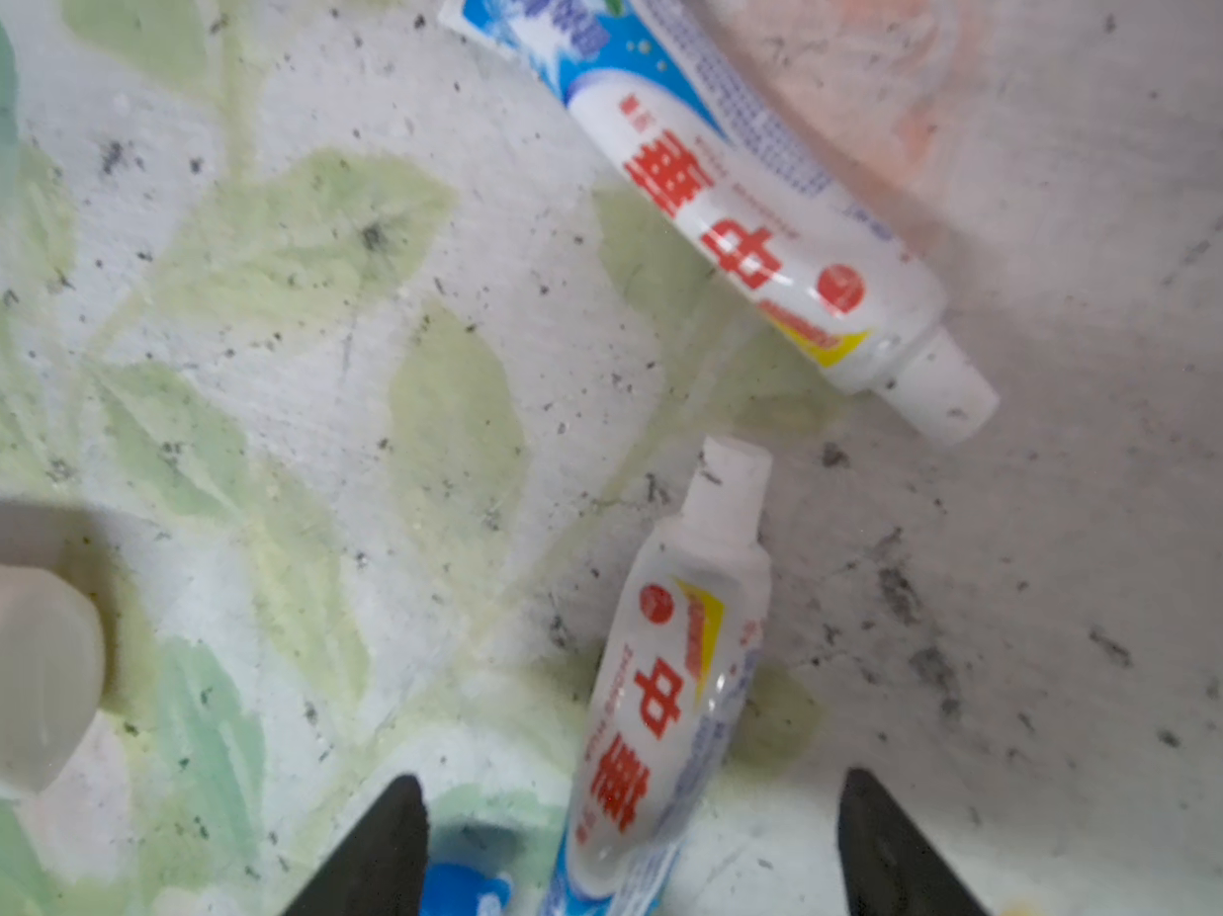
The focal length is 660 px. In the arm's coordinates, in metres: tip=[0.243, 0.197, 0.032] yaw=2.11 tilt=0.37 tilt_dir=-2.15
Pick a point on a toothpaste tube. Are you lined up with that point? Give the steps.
Toothpaste tube: pixel (673, 676)
Going straight down, the gripper lands at: (641, 763)
Error right in the picture: about 0.005 m
Error up in the picture: about 0.012 m
Picture right, in the arm's axes = (cos(yaw), sin(yaw)) = (cos(2.11), sin(2.11)) = (-0.513, 0.858)
Picture up, in the arm's axes = (-sin(yaw), cos(yaw)) = (-0.858, -0.513)
Move = error right * picture right + error up * picture up = 0.005 * (-0.513, 0.858) + 0.012 * (-0.858, -0.513) = (-0.013, -0.002) m
Target = tip + move = (0.243, 0.197) + (-0.013, -0.002) = (0.230, 0.195) m
Distance to move = sqrt((-0.013)^2 + (-0.002)^2) = 0.013 m
Lined up (within 0.02 m)? 0.013 < 0.02, so yes
